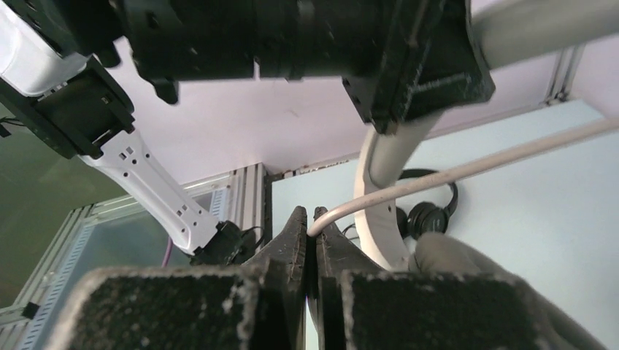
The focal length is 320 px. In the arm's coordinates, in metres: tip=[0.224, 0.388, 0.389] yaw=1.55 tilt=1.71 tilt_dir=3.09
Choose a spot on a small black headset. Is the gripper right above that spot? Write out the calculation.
Small black headset: pixel (426, 219)
Going straight down, the gripper lands: below the image
Gap right in the image ≈ 0.105 m
Gap up in the image ≈ 0.222 m
Image right, in the arm's axes = (cos(yaw), sin(yaw)) = (cos(1.55), sin(1.55)) = (0.021, 1.000)
Image up, in the arm's axes = (-sin(yaw), cos(yaw)) = (-1.000, 0.021)
Move = gap right × image right + gap up × image up = 0.105 × (0.021, 1.000) + 0.222 × (-1.000, 0.021) = (-0.220, 0.110) m
Goal = tip + move = (0.224, 0.388) + (-0.220, 0.110) = (0.004, 0.498) m
Length of the move = √((-0.220)² + 0.110²) = 0.246 m
Lined up (within 0.02 m)? 0.246 ≥ 0.02, so no
